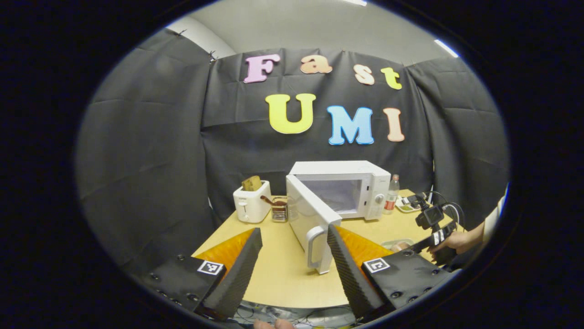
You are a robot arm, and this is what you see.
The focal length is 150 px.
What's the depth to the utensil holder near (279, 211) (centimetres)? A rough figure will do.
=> Looks like 65 cm.
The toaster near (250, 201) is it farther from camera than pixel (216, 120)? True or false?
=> False.
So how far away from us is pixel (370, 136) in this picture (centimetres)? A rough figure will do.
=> The camera is 101 cm from pixel (370, 136).
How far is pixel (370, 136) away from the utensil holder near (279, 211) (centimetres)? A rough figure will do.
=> They're about 93 cm apart.
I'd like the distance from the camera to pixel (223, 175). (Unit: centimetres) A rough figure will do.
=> I'd say 101 cm.
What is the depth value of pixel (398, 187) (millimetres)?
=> Depth: 591 mm.
